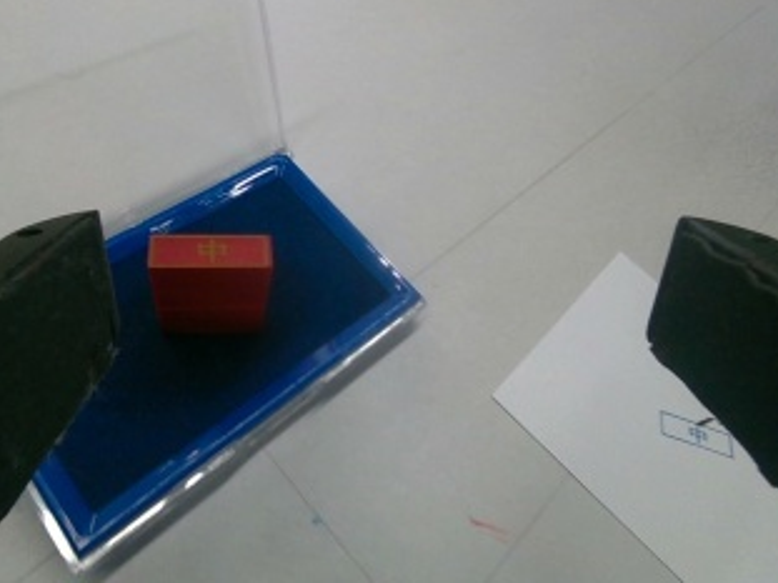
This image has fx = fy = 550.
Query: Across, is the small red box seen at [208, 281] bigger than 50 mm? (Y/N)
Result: N
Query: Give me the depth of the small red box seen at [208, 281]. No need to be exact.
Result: 0.15 m
